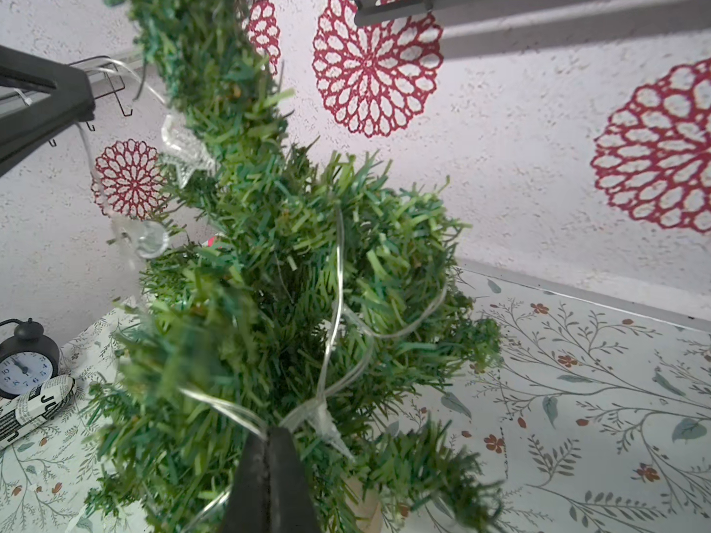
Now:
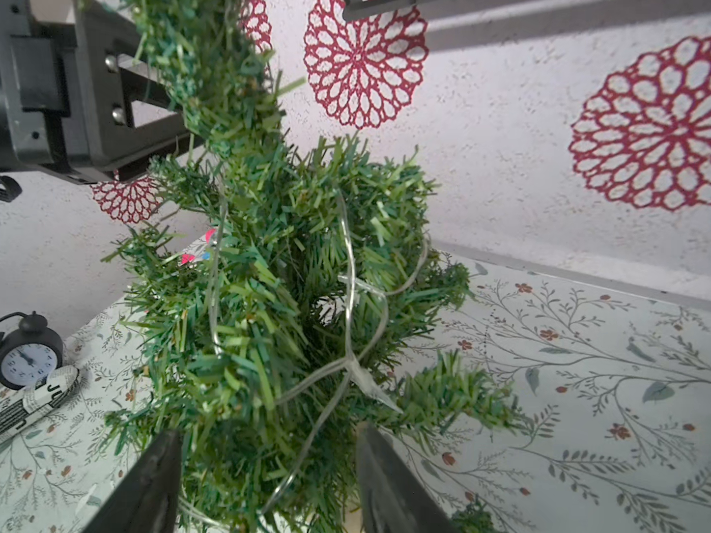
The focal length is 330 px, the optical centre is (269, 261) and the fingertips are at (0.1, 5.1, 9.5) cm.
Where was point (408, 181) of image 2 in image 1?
[420, 216]
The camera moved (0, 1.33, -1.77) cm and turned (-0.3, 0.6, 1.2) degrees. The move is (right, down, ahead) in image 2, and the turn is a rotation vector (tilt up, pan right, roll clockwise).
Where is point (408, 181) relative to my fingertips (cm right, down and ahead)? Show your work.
Match in image 1: (420, 216)
Lens distortion: small, but non-square pixels can throw off triangulation
Estimated depth ~ 16.0 cm
Right of the camera ~ 6.7 cm
Down from the camera ~ -3.6 cm
From the fingertips = (right, down, depth) - fingertips = (6.7, -3.6, 16.0) - (0.1, 5.1, 9.5) = (6.6, -8.7, 6.5) cm
Between the fingers? no
